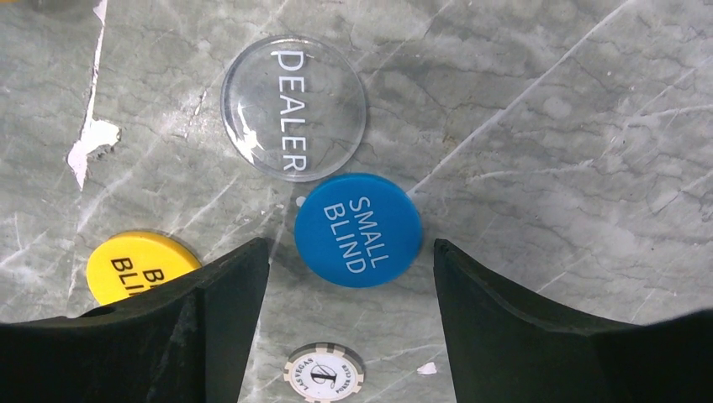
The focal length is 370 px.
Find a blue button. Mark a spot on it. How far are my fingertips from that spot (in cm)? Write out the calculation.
Where the fingertips would meet: at (349, 245), depth ≈ 14.9 cm
Blue button: at (357, 224), depth ≈ 14.3 cm
Forward = object depth − fingertip depth = 14.3 − 14.9 = -0.6 cm
Right of the fingertips ≈ 0.4 cm
Down from the fingertips ≈ -0.9 cm
Distance = √(forward² + right² + down²) = √((-0.6)² + 0.4² + (-0.9)²) = 1.2 cm
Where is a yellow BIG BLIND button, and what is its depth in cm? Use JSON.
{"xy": [139, 259], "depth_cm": 15.1}
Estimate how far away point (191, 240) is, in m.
0.153
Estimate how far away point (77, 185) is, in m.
0.143
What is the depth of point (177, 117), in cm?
13.2
